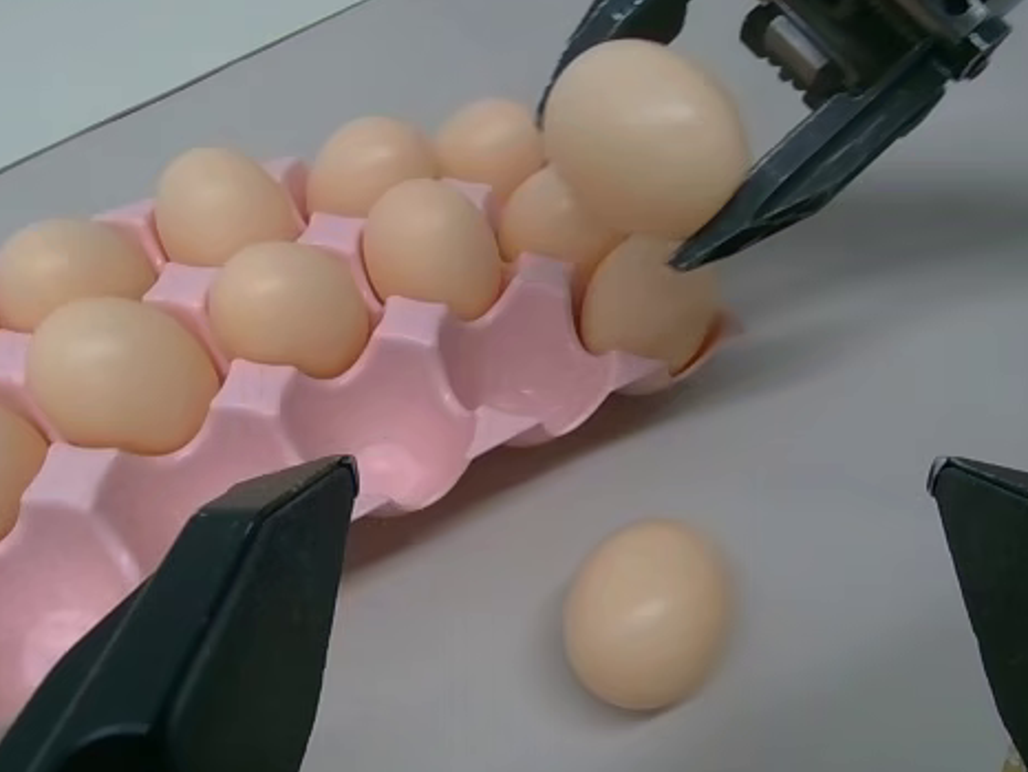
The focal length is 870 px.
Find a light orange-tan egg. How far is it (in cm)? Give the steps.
Position in the image: (643, 131)
Endpoints: (571, 63), (717, 210)
Size in the image = √((717 − 571)² + (210 − 63)²) = 207 px
True size ≈ 4.5 cm
Distance from the camera = focal length × true size / size in the image = 870 × 4.5 / 207 = 18.9 cm
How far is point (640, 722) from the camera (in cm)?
20.7
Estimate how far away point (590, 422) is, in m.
0.264
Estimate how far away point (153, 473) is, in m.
0.207
